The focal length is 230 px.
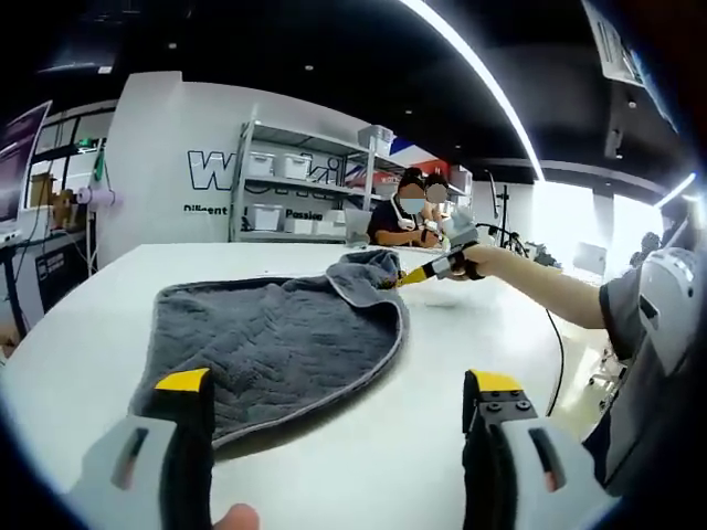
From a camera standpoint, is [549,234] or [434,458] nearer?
[434,458]

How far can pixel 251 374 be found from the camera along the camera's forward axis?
0.166m

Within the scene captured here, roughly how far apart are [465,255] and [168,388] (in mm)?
483

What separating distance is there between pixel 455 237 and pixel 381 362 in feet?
1.061

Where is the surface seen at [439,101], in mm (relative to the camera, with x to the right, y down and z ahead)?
(1502, -2845, 3007)

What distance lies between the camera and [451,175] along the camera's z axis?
520.2 cm

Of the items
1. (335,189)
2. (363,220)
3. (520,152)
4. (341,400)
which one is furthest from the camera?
(520,152)

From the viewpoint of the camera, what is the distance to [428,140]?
461.3cm

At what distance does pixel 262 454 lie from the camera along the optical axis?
110mm

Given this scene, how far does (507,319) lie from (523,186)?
6.403 meters

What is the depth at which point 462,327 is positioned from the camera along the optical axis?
354mm

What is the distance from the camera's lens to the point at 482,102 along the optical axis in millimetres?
2655

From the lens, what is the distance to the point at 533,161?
3.372 metres

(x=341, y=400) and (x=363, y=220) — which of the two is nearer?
(x=341, y=400)

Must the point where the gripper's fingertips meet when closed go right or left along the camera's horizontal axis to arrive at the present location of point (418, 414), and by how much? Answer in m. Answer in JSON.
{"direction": "right", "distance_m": 0.060}

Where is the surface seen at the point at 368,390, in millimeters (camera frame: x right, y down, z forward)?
(16, 113, 196)

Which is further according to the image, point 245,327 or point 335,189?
point 335,189

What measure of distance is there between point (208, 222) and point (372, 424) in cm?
305.0

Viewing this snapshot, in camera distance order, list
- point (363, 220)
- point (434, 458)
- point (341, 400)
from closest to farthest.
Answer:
1. point (434, 458)
2. point (341, 400)
3. point (363, 220)

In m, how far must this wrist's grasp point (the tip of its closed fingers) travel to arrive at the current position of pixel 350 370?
0.096

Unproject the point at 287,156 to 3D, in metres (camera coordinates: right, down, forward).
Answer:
(-0.693, -1.240, 2.308)

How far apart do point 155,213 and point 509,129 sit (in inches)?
234.37

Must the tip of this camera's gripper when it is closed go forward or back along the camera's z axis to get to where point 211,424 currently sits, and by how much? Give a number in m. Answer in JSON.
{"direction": "back", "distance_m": 0.053}

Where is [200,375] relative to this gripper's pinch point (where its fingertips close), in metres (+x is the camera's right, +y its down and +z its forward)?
(-0.069, 0.001, -0.038)

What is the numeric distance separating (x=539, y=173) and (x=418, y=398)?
6191mm

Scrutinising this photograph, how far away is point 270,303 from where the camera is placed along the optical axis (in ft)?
1.088

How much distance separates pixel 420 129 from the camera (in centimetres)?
418.6
